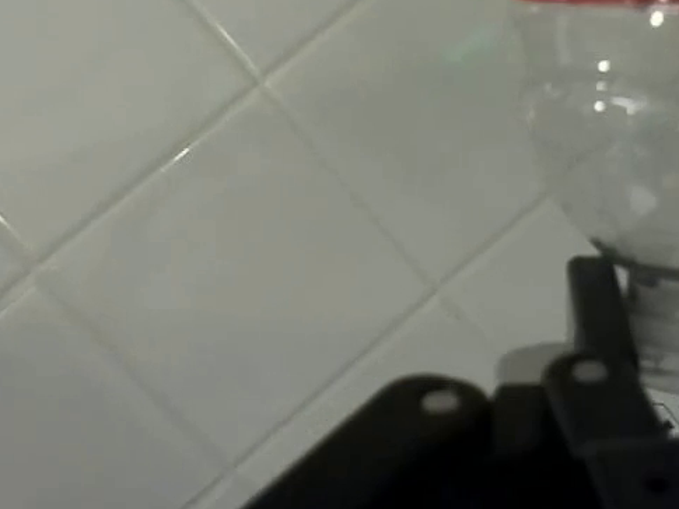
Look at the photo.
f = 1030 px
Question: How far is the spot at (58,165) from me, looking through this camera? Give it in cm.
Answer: Roughly 40.7 cm from the viewpoint.

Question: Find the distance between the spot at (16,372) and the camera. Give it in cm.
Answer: I'd say 41.8 cm.

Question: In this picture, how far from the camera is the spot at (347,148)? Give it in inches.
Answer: Looks like 16.1 in.

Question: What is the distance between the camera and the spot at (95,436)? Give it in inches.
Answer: 16.6 in or so.

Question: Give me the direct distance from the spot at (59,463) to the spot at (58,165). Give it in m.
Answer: I get 0.115 m.

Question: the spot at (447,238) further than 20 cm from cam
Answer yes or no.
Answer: Yes.

